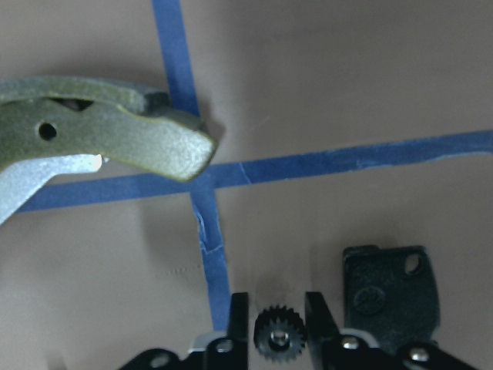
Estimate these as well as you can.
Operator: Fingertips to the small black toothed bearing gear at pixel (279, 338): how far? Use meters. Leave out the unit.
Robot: 0.012
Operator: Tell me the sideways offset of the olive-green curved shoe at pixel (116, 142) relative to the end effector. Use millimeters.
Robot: left by 57
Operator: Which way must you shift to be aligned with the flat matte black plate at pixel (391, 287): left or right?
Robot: right
